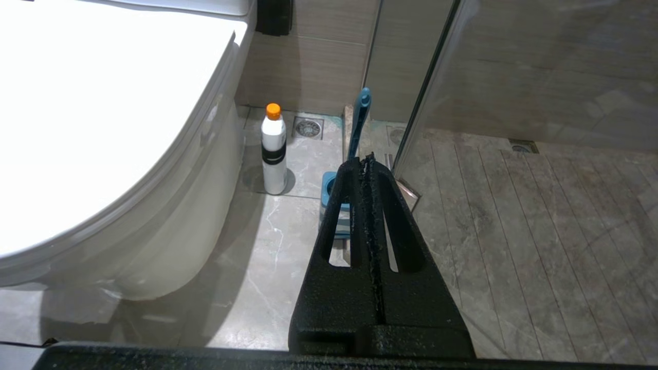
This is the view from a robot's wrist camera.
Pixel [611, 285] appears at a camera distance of 704 mm.
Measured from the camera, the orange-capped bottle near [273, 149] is 724 mm away.
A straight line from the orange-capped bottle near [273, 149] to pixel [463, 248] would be 481 mm long.
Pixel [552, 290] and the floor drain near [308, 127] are 735 mm apart.
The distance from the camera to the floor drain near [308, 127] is 987 mm.
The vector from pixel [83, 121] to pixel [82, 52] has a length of 174 mm.
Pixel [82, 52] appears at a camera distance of 509 mm.
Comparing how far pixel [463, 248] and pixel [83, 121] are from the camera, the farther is pixel [463, 248].
